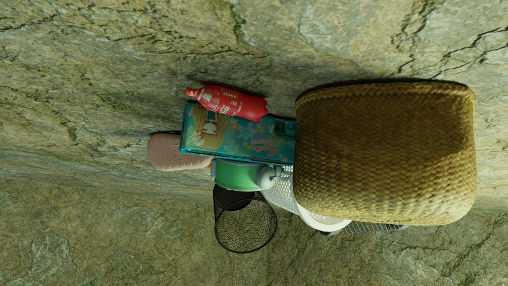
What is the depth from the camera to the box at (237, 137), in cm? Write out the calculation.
Opposite edges: (181, 127), (295, 142)
Physical size across the view ≈ 21.8 cm
Apparent size = √((295 − 181)² + (142 − 127)²) = 115 px
Focal length ≈ 360 px
Depth = focal length × physical size / apparent size = 360 × 21.8 / 115 = 68.2 cm
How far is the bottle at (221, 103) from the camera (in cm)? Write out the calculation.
Opposite edges: (184, 90), (268, 112)
Physical size across the view ≈ 14.0 cm
Apparent size = √((268 − 184)² + (112 − 90)²) = 87 px
Depth = focal length × physical size / apparent size = 360 × 14.0 / 87 = 57.9 cm
